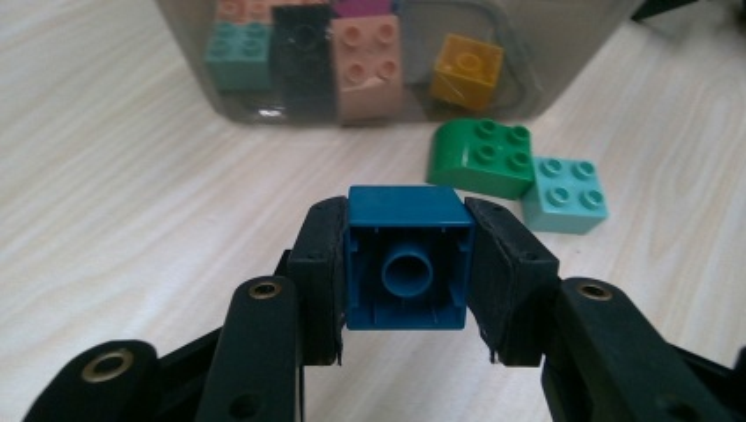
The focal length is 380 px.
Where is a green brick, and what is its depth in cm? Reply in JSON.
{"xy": [481, 153], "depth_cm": 18.1}
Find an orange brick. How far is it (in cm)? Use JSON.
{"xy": [366, 44], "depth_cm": 16.0}
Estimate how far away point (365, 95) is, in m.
0.188
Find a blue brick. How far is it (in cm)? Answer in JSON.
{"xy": [563, 203], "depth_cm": 17.2}
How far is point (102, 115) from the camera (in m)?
0.203
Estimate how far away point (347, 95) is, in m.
0.187
